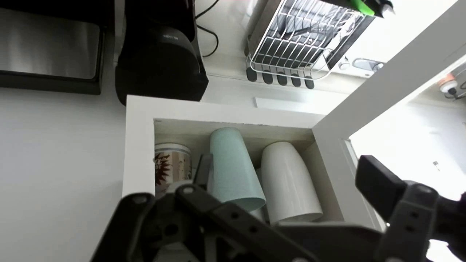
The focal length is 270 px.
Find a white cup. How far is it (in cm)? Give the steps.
Pixel: (287, 182)
Edges: (276, 142), (296, 216)
Apparent size = √((296 − 276)² + (216 − 142)²) = 77 px
Actual size ≈ 14.8 cm
Distance = focal length × actual size / apparent size = 270 × 14.8 / 77 = 51.9 cm
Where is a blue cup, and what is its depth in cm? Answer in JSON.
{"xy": [233, 167], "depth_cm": 40.4}
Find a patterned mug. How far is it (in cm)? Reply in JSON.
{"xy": [172, 163], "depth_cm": 44.9}
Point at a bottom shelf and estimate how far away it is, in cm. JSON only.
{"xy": [181, 131], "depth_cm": 43.6}
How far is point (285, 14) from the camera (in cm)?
83.0
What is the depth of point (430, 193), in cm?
11.2
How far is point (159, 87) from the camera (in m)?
0.617
